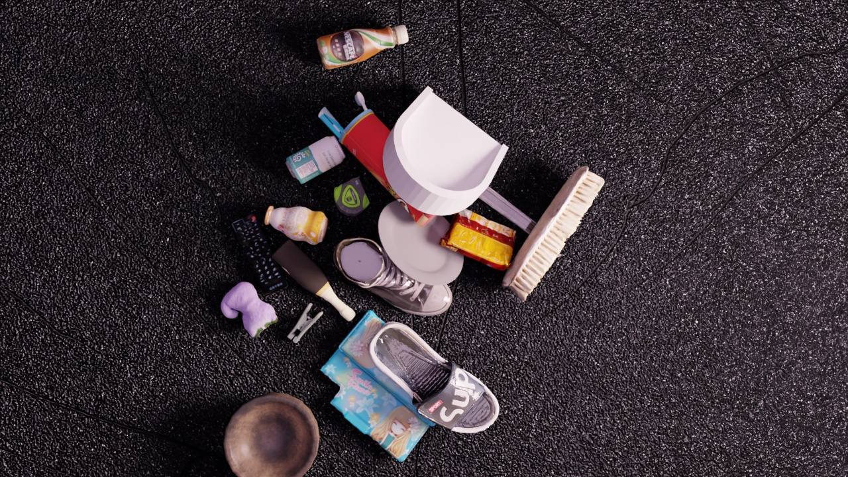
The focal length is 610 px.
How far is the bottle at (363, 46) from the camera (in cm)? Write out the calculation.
Edges: (319, 54), (407, 32)
Physical size: about 16.9 cm
Size in the image = sqrt((407 - 319)^2 + (54 - 32)^2) = 91 px
Depth = focal length * physical size / size in the image = 610 * 16.9 / 91 = 113.3 cm
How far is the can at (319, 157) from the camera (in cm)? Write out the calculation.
Edges: (289, 172), (340, 144)
Physical size: about 10.5 cm
Size in the image = sqrt((340 - 289)^2 + (172 - 144)^2) = 58 px
Depth = focal length * physical size / size in the image = 610 * 10.5 / 58 = 110.4 cm
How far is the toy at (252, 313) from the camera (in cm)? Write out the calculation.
Edges: (229, 290), (264, 329)
Physical size: about 9.5 cm
Size in the image = sqrt((264 - 229)^2 + (329 - 290)^2) = 52 px
Depth = focal length * physical size / size in the image = 610 * 9.5 / 52 = 111.4 cm
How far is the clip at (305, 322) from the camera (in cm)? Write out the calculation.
Edges: (313, 304), (288, 339)
Physical size: about 7.8 cm
Size in the image = sqrt((313 - 288)^2 + (339 - 304)^2) = 43 px
Depth = focal length * physical size / size in the image = 610 * 7.8 / 43 = 110.7 cm
